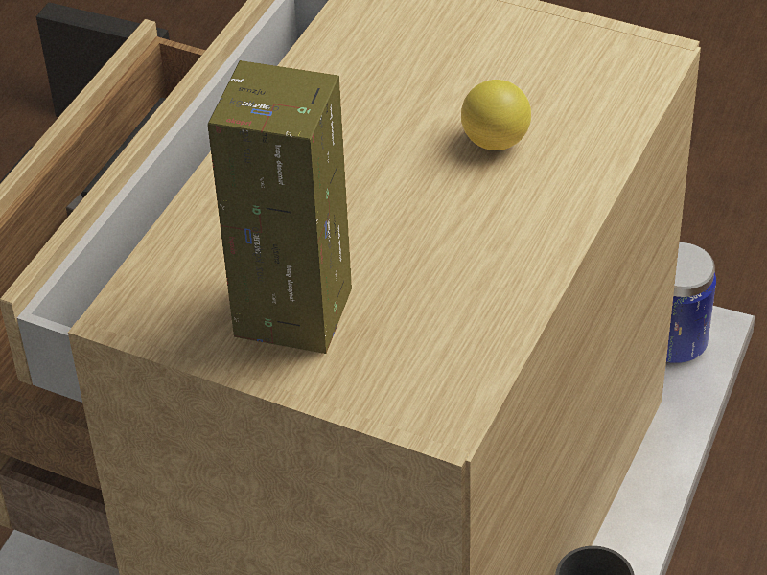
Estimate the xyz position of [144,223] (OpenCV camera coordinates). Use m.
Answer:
(-0.202, -0.054, 1.648)

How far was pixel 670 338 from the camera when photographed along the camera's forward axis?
6.543ft

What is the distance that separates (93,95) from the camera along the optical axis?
1.845m

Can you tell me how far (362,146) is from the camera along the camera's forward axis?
1587 millimetres

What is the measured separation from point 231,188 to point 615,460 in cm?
65.8

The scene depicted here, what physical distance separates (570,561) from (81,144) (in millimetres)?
598

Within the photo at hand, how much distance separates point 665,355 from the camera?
1936mm

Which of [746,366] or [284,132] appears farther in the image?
[746,366]

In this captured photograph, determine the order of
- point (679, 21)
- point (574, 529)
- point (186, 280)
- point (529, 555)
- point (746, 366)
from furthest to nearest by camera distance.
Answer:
point (679, 21)
point (746, 366)
point (574, 529)
point (529, 555)
point (186, 280)

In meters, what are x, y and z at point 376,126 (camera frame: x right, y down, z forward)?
(-0.006, -0.133, 1.604)

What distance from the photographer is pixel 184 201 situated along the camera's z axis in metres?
1.547

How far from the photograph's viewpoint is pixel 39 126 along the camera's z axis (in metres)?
3.454

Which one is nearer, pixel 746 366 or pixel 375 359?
pixel 375 359

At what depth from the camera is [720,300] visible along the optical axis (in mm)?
3106

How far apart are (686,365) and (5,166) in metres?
1.695

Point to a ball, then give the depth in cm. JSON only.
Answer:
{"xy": [496, 114], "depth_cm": 153.7}

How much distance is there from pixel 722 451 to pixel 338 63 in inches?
55.50

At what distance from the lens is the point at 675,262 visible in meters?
1.840
